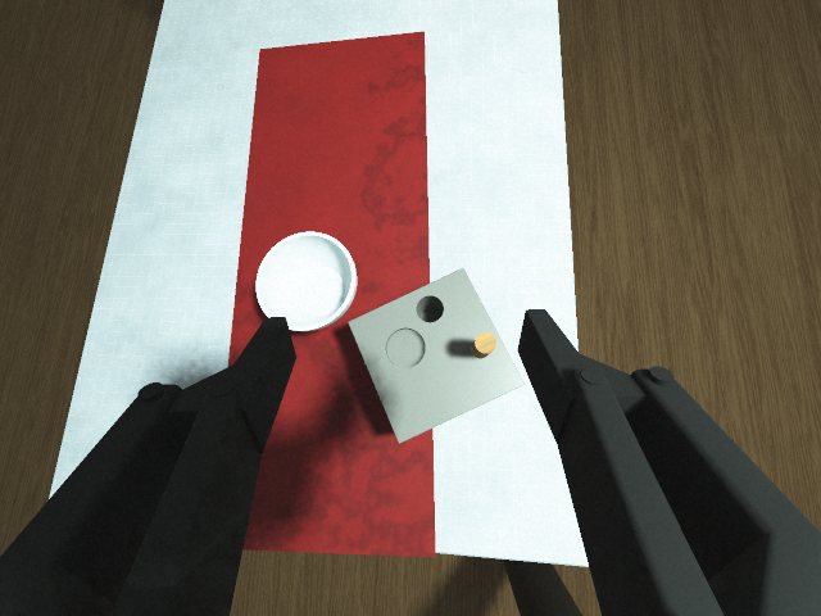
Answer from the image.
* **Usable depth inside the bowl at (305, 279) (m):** 0.039m
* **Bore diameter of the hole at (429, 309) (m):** 0.022m
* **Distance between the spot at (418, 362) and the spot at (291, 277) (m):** 0.163m
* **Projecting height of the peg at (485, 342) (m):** 0.043m
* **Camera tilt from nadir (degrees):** 14°
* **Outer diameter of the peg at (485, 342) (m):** 0.014m
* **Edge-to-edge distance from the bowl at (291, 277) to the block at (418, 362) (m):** 0.015m
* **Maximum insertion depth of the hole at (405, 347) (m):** 0.006m
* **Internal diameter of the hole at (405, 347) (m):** 0.032m
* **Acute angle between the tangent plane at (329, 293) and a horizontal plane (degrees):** 0°
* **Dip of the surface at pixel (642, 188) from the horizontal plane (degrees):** 0°
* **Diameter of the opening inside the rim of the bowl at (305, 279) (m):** 0.086m
